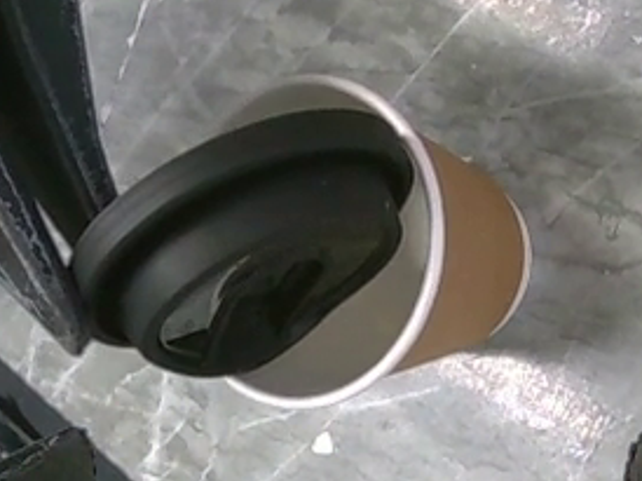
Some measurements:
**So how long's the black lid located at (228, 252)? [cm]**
8.1

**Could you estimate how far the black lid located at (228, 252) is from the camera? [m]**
0.194

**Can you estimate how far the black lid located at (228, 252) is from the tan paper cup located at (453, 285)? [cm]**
6.8

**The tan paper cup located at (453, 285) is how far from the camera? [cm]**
24.0

